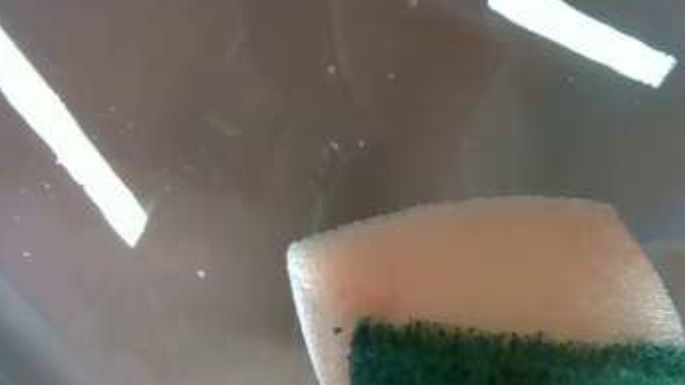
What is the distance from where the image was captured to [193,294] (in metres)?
0.16

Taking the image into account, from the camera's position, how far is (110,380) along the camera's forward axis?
0.582ft

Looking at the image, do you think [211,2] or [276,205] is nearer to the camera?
[211,2]

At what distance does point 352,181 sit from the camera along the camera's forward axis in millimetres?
145

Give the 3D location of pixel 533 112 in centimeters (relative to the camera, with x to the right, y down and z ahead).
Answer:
(4.1, -1.7, 13.5)

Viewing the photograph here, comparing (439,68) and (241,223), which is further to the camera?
(241,223)

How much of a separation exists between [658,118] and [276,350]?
0.361ft

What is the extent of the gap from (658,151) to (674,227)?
0.073 ft

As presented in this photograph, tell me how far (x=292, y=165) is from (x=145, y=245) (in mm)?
40

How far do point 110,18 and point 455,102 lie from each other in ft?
0.22

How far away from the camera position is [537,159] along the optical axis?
140 mm

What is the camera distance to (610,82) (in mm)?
131

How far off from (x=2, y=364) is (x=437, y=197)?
11.9cm

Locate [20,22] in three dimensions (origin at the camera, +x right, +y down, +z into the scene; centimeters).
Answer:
(-5.8, -3.1, 13.2)

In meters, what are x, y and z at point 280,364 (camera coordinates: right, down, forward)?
(-0.016, 0.046, 0.173)

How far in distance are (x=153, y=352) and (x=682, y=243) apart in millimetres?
137

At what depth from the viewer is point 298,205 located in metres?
0.15

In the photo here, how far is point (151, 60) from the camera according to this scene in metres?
0.13

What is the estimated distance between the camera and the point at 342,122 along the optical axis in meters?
0.14

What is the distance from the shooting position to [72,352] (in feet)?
0.57

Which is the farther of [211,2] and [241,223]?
[241,223]
